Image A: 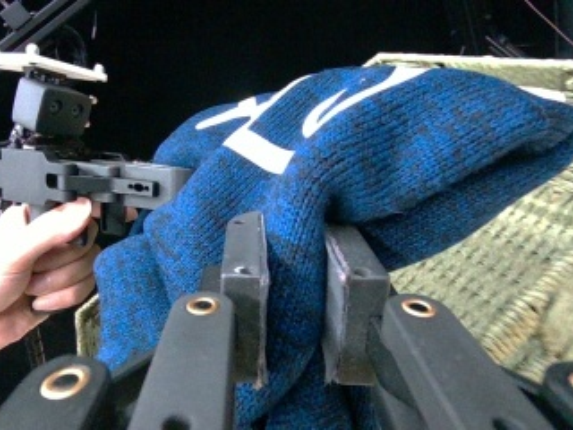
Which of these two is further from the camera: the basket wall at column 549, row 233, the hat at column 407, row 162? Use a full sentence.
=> Between the basket wall at column 549, row 233 and the hat at column 407, row 162, the greater distance from the camera belongs to the basket wall.
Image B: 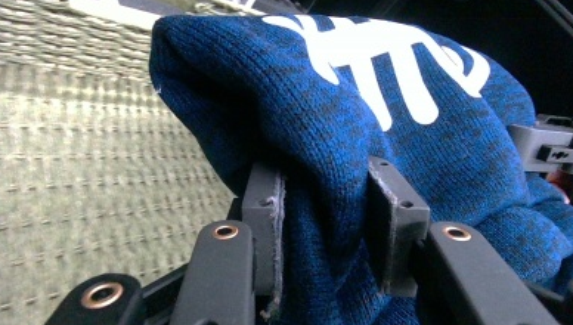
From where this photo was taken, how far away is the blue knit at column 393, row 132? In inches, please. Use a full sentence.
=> In this image, the depth of the blue knit at column 393, row 132 is roughly 5.5 inches.
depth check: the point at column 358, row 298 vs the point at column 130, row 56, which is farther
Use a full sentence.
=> When the point at column 358, row 298 and the point at column 130, row 56 are compared by camera distance, the farther is the point at column 130, row 56.
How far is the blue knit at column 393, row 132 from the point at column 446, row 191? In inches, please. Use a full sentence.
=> The blue knit at column 393, row 132 and the point at column 446, row 191 sit about 1.3 inches from each other.
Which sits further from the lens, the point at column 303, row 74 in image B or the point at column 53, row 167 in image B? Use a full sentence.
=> Measured from the camera, the farther of the point at column 53, row 167 in image B and the point at column 303, row 74 in image B is the point at column 53, row 167 in image B.
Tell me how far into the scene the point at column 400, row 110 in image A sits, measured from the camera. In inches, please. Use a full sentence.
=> The estimated depth of the point at column 400, row 110 in image A from the camera is 3.6 inches.
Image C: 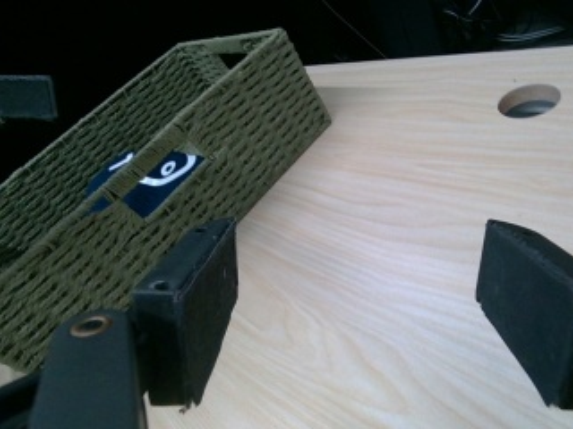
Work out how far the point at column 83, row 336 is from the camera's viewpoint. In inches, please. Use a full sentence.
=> Looking through the camera, the point at column 83, row 336 is about 2.5 inches away.
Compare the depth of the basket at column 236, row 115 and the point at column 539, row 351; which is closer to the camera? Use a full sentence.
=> Between the basket at column 236, row 115 and the point at column 539, row 351, the one that comes first in depth is the point at column 539, row 351.
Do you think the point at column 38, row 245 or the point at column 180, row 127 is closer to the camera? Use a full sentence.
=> Of the point at column 38, row 245 and the point at column 180, row 127, the one in front from the camera's view is the point at column 38, row 245.
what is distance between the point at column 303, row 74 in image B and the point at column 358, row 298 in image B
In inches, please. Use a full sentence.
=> distance from the point at column 303, row 74 in image B to the point at column 358, row 298 in image B is roughly 2.7 inches
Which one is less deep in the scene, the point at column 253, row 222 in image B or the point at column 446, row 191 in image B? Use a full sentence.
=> Between the point at column 253, row 222 in image B and the point at column 446, row 191 in image B, the lens is nearest to the point at column 253, row 222 in image B.
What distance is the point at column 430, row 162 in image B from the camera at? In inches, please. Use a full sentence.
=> The camera depth at the point at column 430, row 162 in image B is 5.3 inches.
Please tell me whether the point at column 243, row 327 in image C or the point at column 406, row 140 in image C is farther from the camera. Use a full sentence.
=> From the camera's viewpoint, the farther of the point at column 243, row 327 in image C and the point at column 406, row 140 in image C is the point at column 406, row 140 in image C.
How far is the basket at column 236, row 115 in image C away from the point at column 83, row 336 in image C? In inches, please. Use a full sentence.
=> The straight-line distance between the basket at column 236, row 115 in image C and the point at column 83, row 336 in image C is 13.6 inches.
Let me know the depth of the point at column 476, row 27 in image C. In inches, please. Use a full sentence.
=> The point at column 476, row 27 in image C has a depth from the camera of 58.1 inches.
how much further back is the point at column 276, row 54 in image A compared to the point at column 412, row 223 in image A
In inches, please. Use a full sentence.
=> Subtracting the depth of the point at column 412, row 223 in image A from that of the point at column 276, row 54 in image A gives 35.4 inches.
